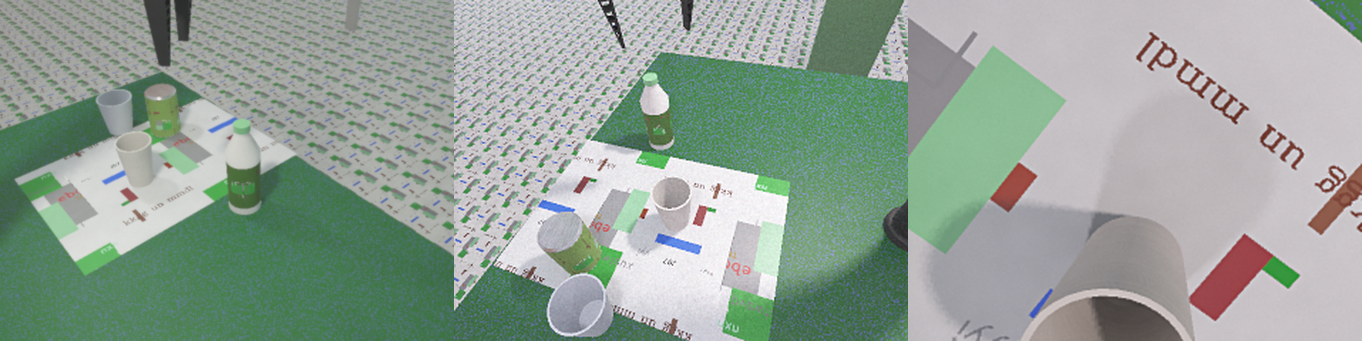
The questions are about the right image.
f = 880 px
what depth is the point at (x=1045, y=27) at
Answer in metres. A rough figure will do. 0.43 metres
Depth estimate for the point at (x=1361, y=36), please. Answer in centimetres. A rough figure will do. 41 centimetres
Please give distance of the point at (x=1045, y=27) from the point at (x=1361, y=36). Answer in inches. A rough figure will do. 6 inches
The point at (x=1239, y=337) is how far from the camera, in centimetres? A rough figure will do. 47 centimetres
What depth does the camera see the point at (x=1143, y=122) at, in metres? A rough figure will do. 0.44 metres
